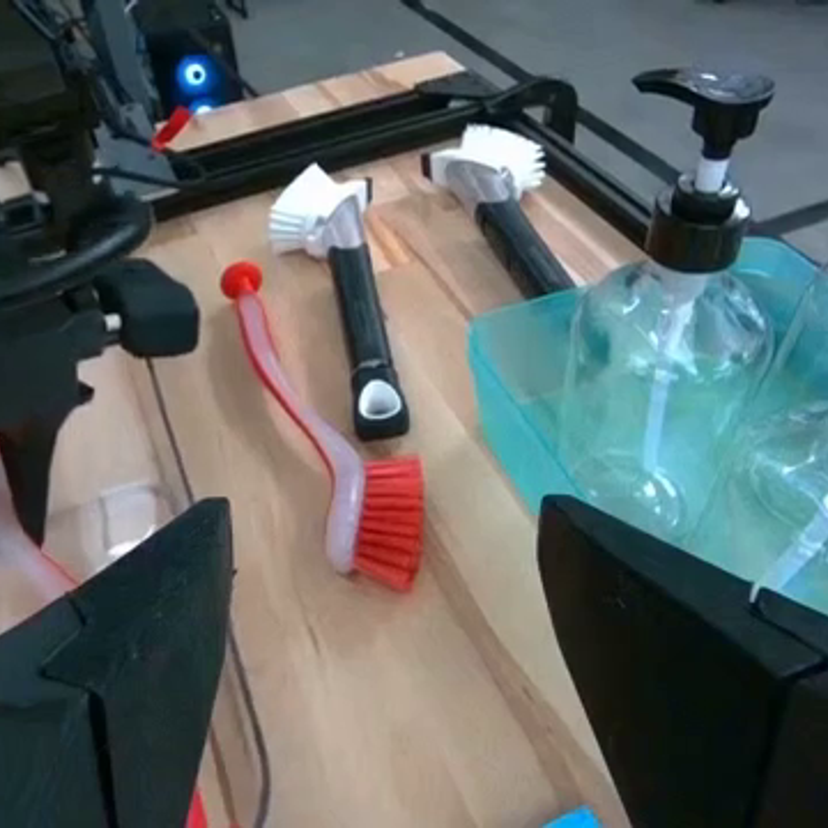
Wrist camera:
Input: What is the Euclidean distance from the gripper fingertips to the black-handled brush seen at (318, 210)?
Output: Approx. 449 mm.
